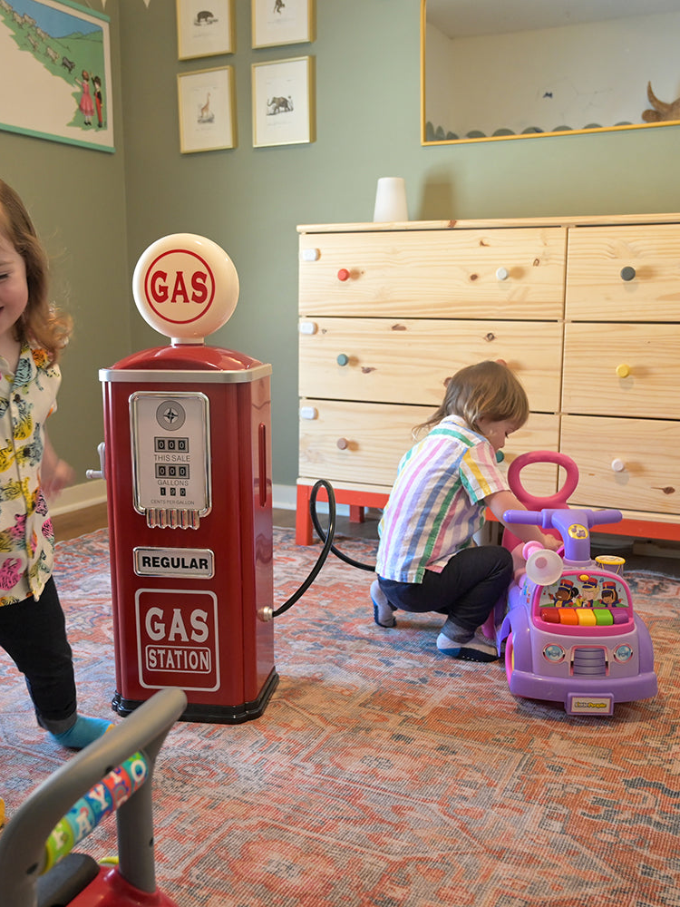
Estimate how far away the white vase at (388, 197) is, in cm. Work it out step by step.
Edges: (390, 177), (390, 222)
Physical size ≈ 15.2 cm
Apparent size = 222 - 177 = 45 px
Focal length ≈ 890 px
Distance from the camera = focal length × physical size / apparent size = 890 × 15.2 / 45 = 300.6 cm
